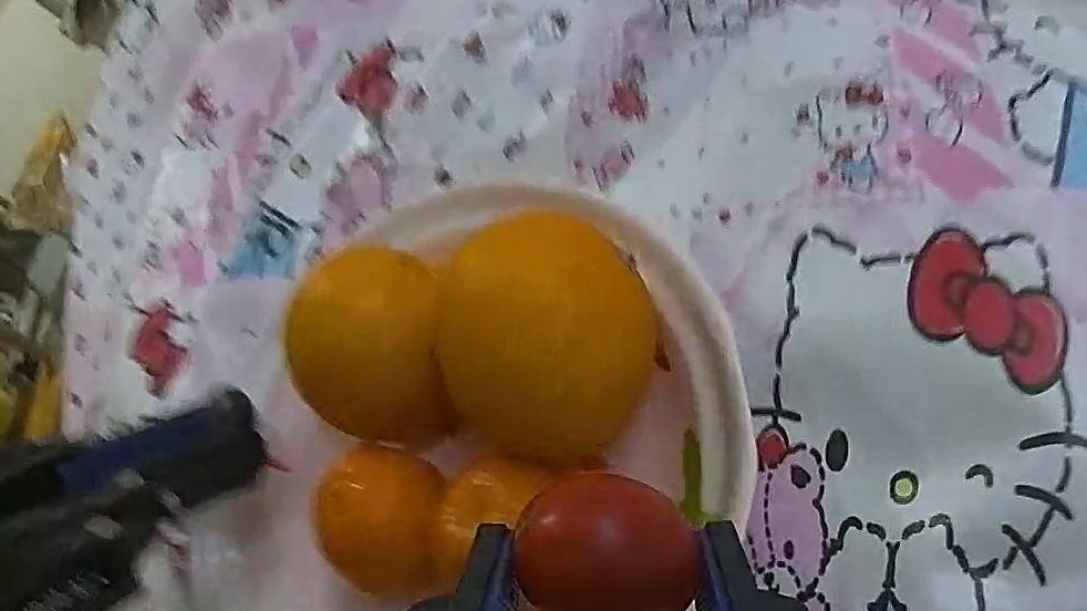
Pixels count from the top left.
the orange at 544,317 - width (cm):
5.5
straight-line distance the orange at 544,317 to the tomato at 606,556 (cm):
6.7
